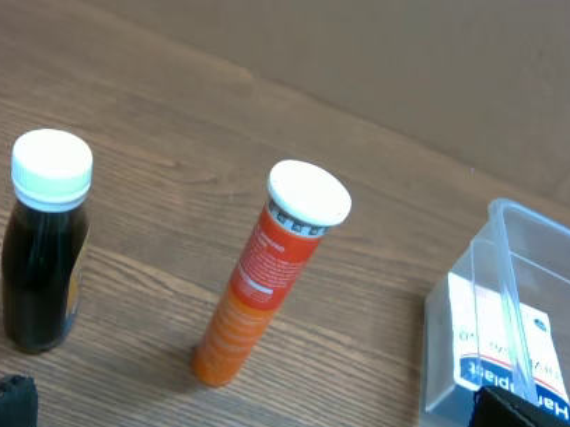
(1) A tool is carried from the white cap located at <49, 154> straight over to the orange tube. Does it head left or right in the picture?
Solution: right
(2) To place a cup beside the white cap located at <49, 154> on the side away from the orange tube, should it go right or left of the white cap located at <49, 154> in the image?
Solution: left
